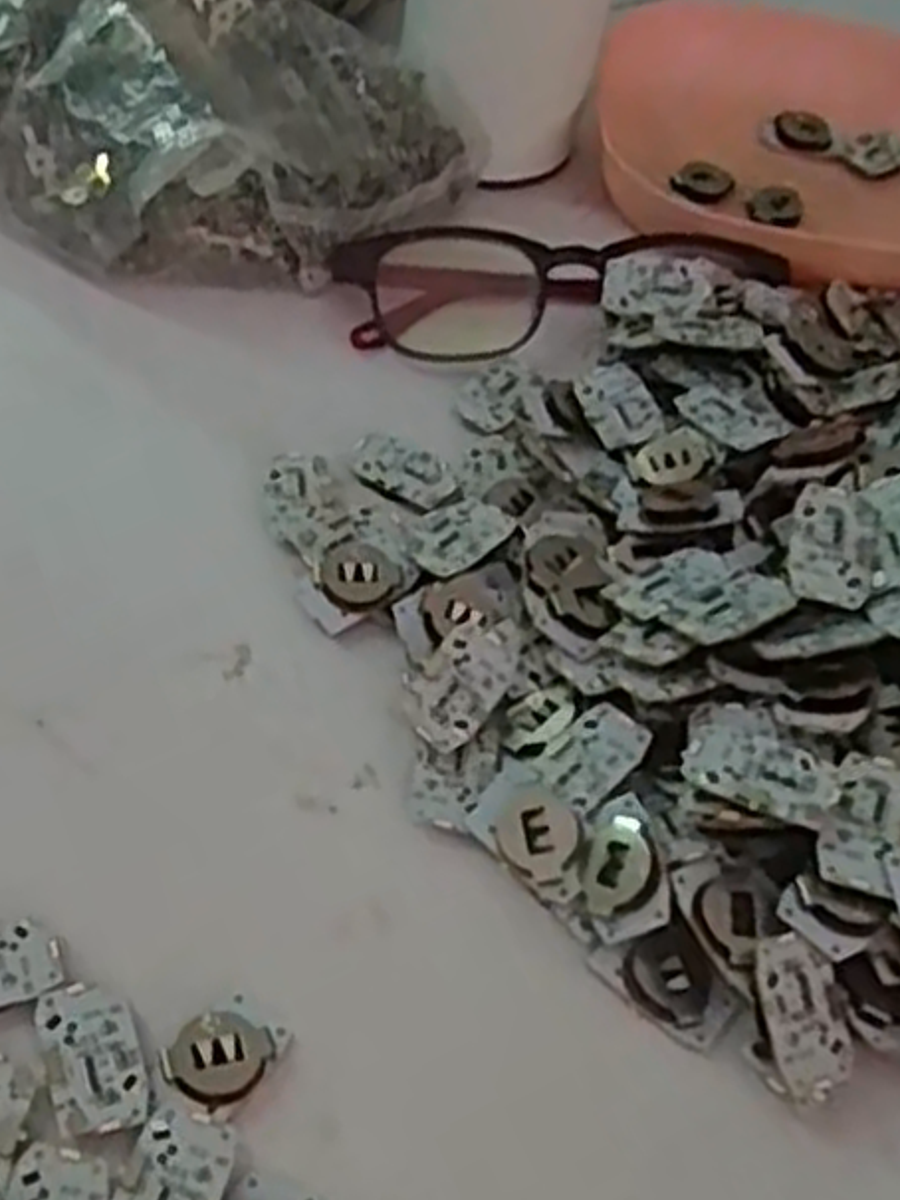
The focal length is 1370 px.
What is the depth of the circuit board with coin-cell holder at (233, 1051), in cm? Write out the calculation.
Edge pixels: (260, 1008), (181, 1105)
Actual size ≈ 2.4 cm
Size in pixels = sqrt((260 - 181)^2 + (1105 - 1008)^2) = 125 px
Distance from the camera = focal length * actual size / size in pixels = 1370 * 2.4 / 125 = 26.3 cm
